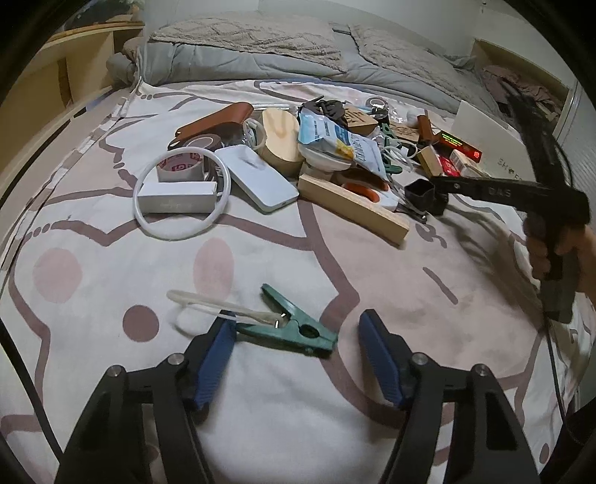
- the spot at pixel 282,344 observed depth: 11 centimeters
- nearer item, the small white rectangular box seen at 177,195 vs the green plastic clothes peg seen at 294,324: The green plastic clothes peg
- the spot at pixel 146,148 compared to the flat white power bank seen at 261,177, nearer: The flat white power bank seen at 261,177
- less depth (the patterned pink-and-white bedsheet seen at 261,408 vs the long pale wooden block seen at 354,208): The patterned pink-and-white bedsheet
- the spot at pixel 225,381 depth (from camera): 9 centimeters
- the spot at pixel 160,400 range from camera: 5 centimeters
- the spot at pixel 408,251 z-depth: 16 centimeters
